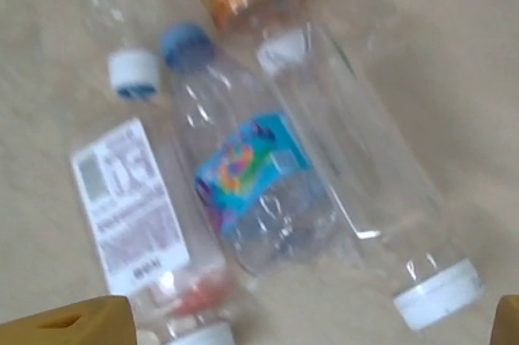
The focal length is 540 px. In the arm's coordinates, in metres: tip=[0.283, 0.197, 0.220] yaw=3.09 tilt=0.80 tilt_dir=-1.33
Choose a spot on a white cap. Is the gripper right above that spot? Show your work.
White cap: at (453, 289)
Going straight down, the gripper lands at: (413, 301)
Error right in the picture ≈ 0.018 m
Error up in the picture ≈ 0.006 m
Picture right, in the arm's axes = (cos(yaw), sin(yaw)) = (cos(3.09), sin(3.09)) = (-0.999, 0.052)
Picture up, in the arm's axes = (-sin(yaw), cos(yaw)) = (-0.052, -0.999)
Move = error right × picture right + error up × picture up = 0.018 × (-0.999, 0.052) + 0.006 × (-0.052, -0.999) = (-0.018, -0.005) m
Target = tip + move = (0.283, 0.197) + (-0.018, -0.005) = (0.265, 0.192) m
Distance to move = √((-0.018)² + (-0.005)²) = 0.019 m
Lined up (within 0.02 m)? 0.019 < 0.02, so yes
